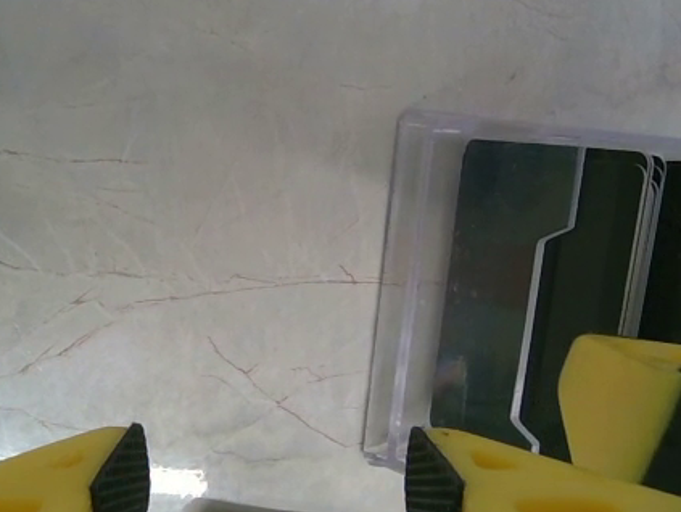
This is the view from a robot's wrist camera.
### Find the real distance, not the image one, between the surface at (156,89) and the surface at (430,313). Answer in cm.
10.9

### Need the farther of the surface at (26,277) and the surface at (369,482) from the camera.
surface at (369,482)

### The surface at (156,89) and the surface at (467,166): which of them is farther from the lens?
surface at (467,166)

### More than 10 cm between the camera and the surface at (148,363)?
Yes

